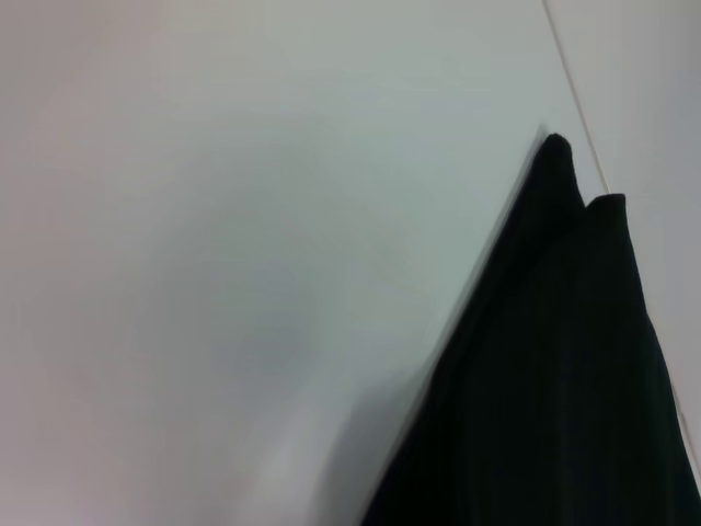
### Kindly provide the distance between pixel (593, 136) and pixel (565, 224). In mm, please.
66 millimeters.

### How far away does pixel (493, 156) sit from the point where this was shot, in mm?
258 millimeters.

### What is the distance between the camera and pixel (679, 343), in mm?
449 millimeters.

### If I'm looking through this camera, how far away is pixel (565, 224), in mm?
296 millimeters.

### How much more distant than pixel (402, 456) is pixel (593, 136), in mm?
132 millimeters.

### Pixel (429, 104) vs pixel (83, 384), which is nearer the lens?
Pixel (83, 384).

